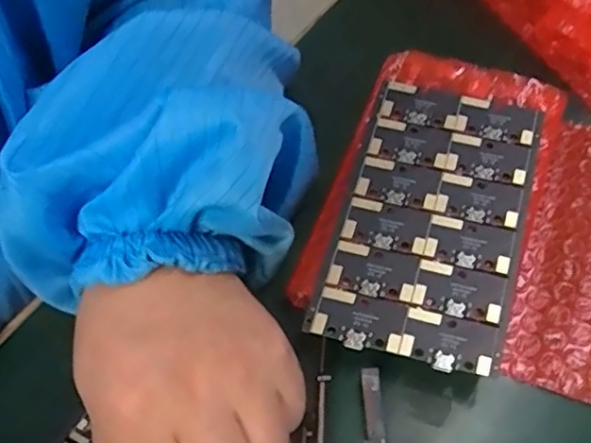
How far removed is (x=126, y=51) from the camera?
0.23 metres

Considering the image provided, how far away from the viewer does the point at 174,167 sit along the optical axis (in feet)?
0.72

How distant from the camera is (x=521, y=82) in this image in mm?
286

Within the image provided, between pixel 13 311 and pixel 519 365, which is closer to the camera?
pixel 519 365

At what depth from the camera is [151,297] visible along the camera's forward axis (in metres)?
0.22

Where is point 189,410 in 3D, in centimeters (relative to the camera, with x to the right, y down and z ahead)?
(-3.6, 6.5, 20.5)

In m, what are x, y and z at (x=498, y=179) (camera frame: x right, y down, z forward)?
(0.091, -0.019, 0.262)

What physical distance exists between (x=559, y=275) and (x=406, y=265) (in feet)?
0.24

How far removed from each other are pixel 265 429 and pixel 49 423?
0.16 metres

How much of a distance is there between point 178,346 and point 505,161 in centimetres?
16.3

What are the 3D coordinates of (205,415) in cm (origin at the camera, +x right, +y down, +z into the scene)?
(-3.1, 6.7, 20.6)

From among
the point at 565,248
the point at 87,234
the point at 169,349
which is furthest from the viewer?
the point at 565,248

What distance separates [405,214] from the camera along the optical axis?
259 millimetres

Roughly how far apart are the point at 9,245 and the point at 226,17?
4.82 inches

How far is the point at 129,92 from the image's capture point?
0.23 m

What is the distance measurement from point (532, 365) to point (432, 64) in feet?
0.51

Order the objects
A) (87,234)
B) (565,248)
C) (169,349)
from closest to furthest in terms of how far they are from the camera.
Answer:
(169,349) < (87,234) < (565,248)

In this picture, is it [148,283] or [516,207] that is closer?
[148,283]

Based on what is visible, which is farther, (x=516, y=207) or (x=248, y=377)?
(x=516, y=207)

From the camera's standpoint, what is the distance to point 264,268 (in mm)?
263

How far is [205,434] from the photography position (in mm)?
205

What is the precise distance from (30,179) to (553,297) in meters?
0.21

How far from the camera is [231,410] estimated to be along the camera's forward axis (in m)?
0.21
